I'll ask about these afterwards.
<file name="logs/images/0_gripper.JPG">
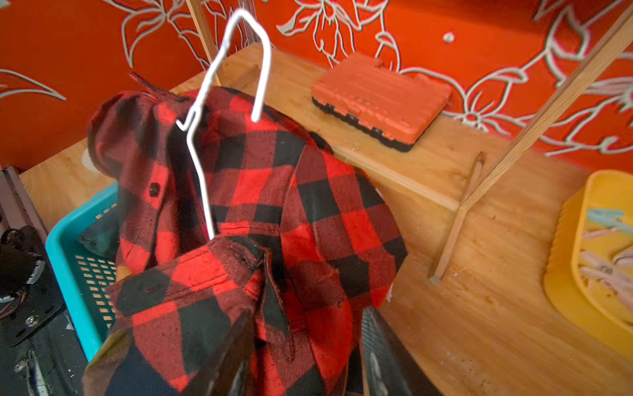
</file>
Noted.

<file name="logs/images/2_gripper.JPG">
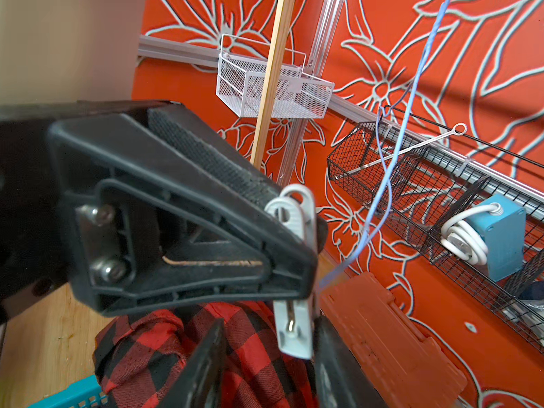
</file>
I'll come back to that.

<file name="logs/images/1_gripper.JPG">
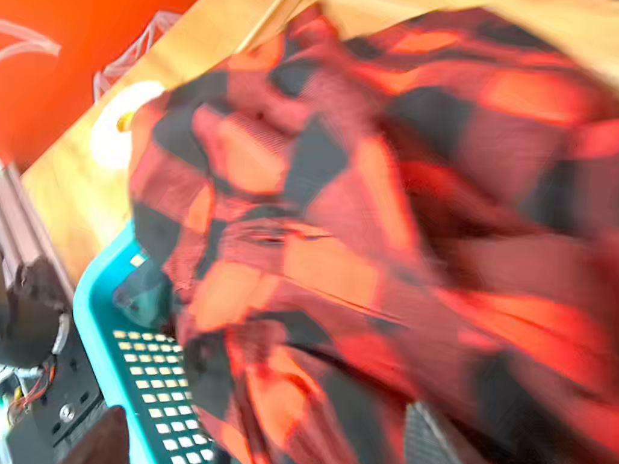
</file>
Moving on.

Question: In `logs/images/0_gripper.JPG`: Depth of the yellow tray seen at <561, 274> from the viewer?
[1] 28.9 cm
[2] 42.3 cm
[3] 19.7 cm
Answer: 1

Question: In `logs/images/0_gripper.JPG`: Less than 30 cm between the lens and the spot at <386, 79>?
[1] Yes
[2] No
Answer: 2

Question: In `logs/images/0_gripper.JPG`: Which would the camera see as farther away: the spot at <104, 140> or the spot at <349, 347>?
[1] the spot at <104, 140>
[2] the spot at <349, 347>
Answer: 1

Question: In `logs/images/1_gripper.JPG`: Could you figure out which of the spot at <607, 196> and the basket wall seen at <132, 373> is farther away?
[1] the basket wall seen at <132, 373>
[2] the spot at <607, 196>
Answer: 1

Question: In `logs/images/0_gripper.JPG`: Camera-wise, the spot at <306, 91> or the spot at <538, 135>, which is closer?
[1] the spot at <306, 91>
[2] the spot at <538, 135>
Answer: 2

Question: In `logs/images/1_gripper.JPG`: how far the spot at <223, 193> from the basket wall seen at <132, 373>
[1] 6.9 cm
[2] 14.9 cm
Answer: 2

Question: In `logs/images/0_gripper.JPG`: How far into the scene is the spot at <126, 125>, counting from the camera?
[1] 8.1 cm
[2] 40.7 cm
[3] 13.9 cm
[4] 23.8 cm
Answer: 4

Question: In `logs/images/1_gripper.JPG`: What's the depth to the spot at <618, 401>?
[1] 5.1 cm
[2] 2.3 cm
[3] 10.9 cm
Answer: 3

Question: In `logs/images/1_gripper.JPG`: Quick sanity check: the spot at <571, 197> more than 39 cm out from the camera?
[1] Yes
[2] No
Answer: 2

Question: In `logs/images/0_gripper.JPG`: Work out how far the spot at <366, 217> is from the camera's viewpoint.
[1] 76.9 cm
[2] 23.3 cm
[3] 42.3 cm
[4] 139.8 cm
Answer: 2

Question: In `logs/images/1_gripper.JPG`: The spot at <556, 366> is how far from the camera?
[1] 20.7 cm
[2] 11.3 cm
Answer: 2

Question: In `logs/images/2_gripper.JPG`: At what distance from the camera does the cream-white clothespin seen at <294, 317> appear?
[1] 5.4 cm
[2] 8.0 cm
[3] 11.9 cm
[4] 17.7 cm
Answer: 2

